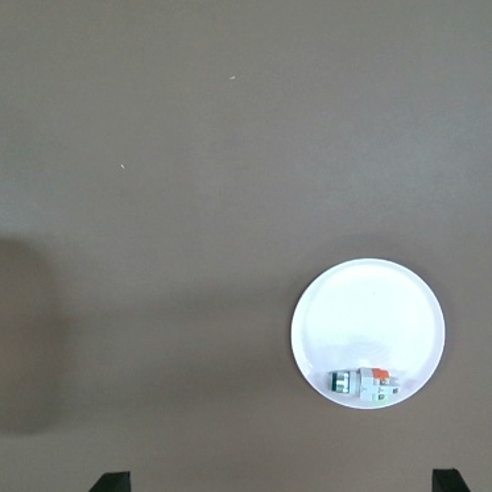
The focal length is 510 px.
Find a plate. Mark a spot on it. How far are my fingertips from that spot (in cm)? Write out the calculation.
Where the fingertips would meet: pixel (281, 480), depth ≈ 16.4 cm
Plate: pixel (367, 313), depth ≈ 62.6 cm
Forward = object depth − fingertip depth = 62.6 − 16.4 = 46.2 cm
Right of the fingertips ≈ 7.4 cm
Down from the fingertips ≈ -3.7 cm
Distance = √(forward² + right² + down²) = √(46.2² + 7.4² + (-3.7)²) = 46.9 cm
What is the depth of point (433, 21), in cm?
57.8
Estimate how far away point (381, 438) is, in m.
0.651
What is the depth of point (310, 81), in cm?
59.0
